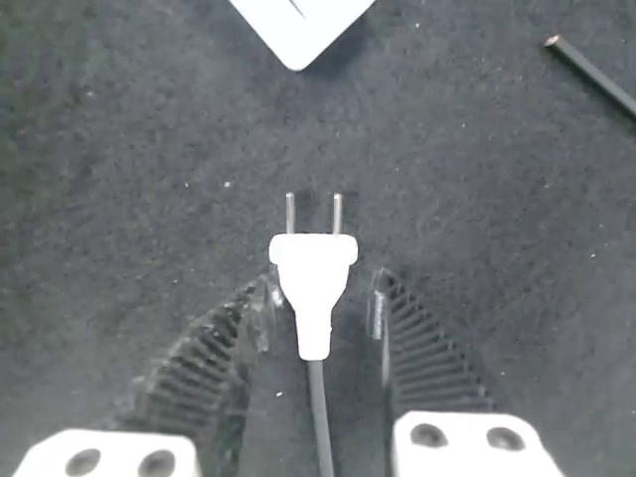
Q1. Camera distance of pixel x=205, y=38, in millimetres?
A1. Roughly 119 millimetres

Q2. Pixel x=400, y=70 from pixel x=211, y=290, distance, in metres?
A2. Roughly 0.084 metres

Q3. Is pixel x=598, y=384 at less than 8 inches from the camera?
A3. Yes

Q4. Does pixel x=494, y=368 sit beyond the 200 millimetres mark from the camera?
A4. No

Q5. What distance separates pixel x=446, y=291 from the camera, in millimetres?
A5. Roughly 145 millimetres

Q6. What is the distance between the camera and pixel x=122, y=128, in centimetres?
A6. Roughly 12.0 centimetres

